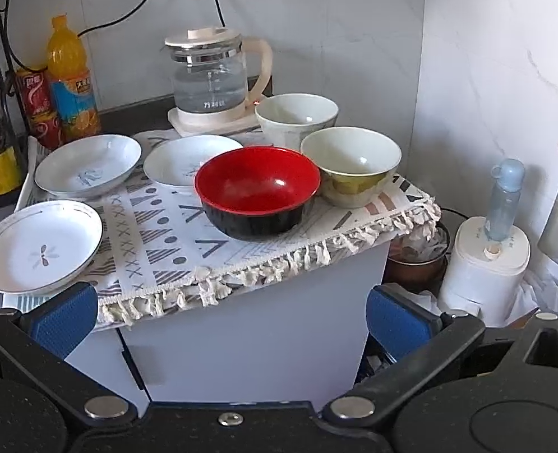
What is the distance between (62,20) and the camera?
61.7cm

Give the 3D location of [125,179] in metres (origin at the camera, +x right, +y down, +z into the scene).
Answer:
(-0.259, -0.078, 0.673)

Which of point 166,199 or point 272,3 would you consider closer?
point 166,199

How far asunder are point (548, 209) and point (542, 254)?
13.1 cm

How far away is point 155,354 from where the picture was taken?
58.8cm

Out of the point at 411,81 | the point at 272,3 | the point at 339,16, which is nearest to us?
the point at 272,3

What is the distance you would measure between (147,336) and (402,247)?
2.319ft

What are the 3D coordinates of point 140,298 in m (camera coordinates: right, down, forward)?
(-0.164, 0.089, 0.478)

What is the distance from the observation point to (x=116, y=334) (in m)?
0.529

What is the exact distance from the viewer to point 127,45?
0.765 m

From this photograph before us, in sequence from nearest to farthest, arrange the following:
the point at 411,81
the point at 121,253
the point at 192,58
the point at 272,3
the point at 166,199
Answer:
the point at 121,253, the point at 166,199, the point at 192,58, the point at 272,3, the point at 411,81

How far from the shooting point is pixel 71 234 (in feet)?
1.796

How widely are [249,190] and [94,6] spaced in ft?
1.650

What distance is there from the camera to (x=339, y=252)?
0.575 m

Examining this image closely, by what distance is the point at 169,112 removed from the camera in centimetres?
84.1

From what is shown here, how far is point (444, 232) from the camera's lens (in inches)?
43.34

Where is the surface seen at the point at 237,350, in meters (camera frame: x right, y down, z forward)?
(-0.065, 0.204, 0.667)

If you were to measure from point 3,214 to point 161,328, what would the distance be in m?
0.347

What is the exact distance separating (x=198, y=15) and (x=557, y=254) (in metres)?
1.174

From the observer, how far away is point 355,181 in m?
0.549

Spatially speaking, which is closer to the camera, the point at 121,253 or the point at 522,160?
the point at 121,253

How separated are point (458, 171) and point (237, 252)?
93.8 cm

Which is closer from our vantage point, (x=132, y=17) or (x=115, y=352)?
(x=115, y=352)
